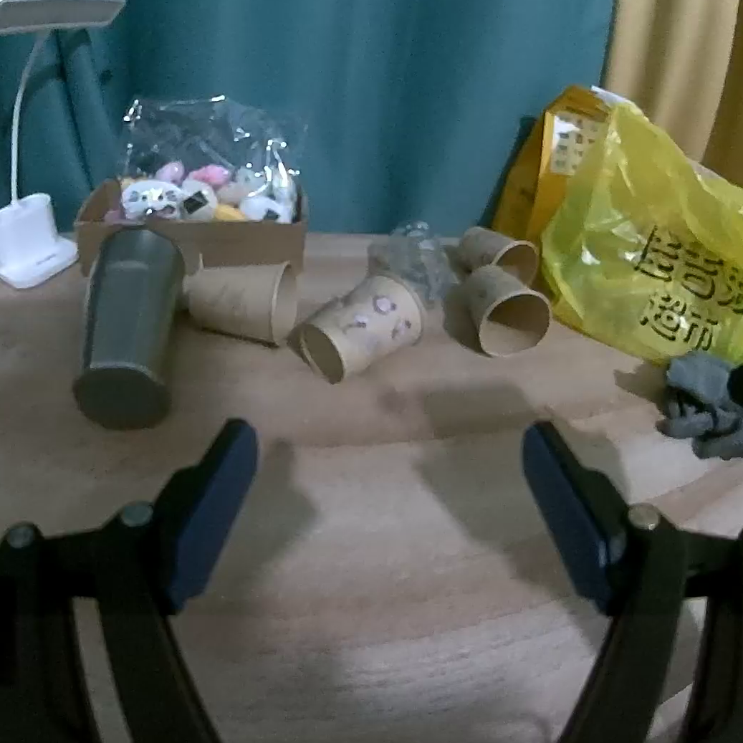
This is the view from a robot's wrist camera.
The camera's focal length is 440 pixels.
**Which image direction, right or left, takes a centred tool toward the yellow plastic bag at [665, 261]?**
Right

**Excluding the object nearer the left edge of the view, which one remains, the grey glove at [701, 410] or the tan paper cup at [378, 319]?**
The grey glove

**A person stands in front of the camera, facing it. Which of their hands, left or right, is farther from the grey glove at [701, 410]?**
Right

